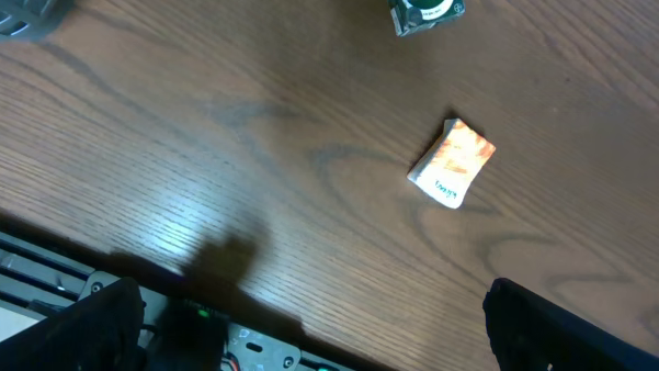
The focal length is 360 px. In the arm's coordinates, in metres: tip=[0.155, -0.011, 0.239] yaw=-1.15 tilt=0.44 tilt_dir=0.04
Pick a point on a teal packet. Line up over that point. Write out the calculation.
Teal packet: pixel (425, 3)
Where the gripper would land: (264, 194)
Offset right in the picture ≈ 0.144 m
Offset up in the picture ≈ 0.178 m
Picture right, in the arm's axes = (cos(yaw), sin(yaw)) = (cos(-1.15), sin(-1.15)) = (0.408, -0.913)
Picture up, in the arm's axes = (-sin(yaw), cos(yaw)) = (0.913, 0.408)
Move = offset right × picture right + offset up × picture up = 0.144 × (0.408, -0.913) + 0.178 × (0.913, 0.408) = (0.221, -0.059) m
Goal = tip + move = (0.155, -0.011) + (0.221, -0.059) = (0.376, -0.070) m
Length of the move = √(0.221² + (-0.059)²) = 0.229 m
Lined up before moving (within 0.02 m)? 0.229 ≥ 0.02, so no
